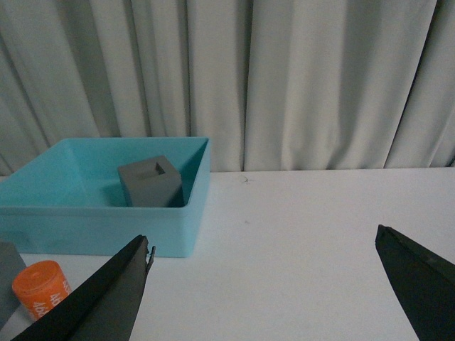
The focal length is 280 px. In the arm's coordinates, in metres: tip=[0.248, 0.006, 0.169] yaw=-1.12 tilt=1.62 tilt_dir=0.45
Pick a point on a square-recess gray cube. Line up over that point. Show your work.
Square-recess gray cube: pixel (151, 181)
Spot straight below the gripper: below the picture
Gap right in the picture ≈ -0.143 m
Gap up in the picture ≈ 0.337 m
Picture right, in the arm's axes = (cos(yaw), sin(yaw)) = (cos(-1.12), sin(-1.12)) = (0.436, -0.900)
Picture up, in the arm's axes = (-sin(yaw), cos(yaw)) = (0.900, 0.436)
Move = gap right * picture right + gap up * picture up = -0.143 * (0.436, -0.900) + 0.337 * (0.900, 0.436) = (0.241, 0.276) m
Target = tip + move = (0.248, 0.006) + (0.241, 0.276) = (0.489, 0.282) m
Length of the move = sqrt(0.241^2 + 0.276^2) = 0.366 m
Lined up before the move (within 0.02 m)? 0.366 >= 0.02, so no
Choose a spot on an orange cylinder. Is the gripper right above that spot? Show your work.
Orange cylinder: pixel (40, 285)
Spot straight below the gripper: below the picture
Gap right in the picture ≈ -0.218 m
Gap up in the picture ≈ 0.133 m
Picture right, in the arm's axes = (cos(yaw), sin(yaw)) = (cos(-1.12), sin(-1.12)) = (0.436, -0.900)
Picture up, in the arm's axes = (-sin(yaw), cos(yaw)) = (0.900, 0.436)
Move = gap right * picture right + gap up * picture up = -0.218 * (0.436, -0.900) + 0.133 * (0.900, 0.436) = (0.025, 0.254) m
Target = tip + move = (0.248, 0.006) + (0.025, 0.254) = (0.273, 0.260) m
Length of the move = sqrt(0.025^2 + 0.254^2) = 0.255 m
Lined up (within 0.02 m)? 0.255 >= 0.02, so no
